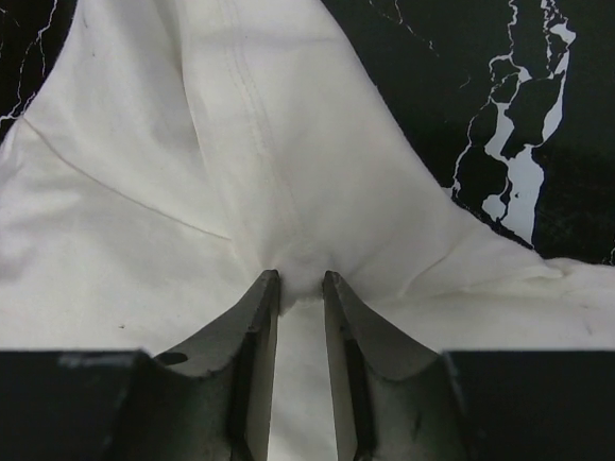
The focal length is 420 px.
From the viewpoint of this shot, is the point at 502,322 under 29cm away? Yes
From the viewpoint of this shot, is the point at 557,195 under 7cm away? No
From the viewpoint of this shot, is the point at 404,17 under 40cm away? Yes
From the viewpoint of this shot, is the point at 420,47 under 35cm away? Yes
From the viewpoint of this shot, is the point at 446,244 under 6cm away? No
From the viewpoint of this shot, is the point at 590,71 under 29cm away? Yes
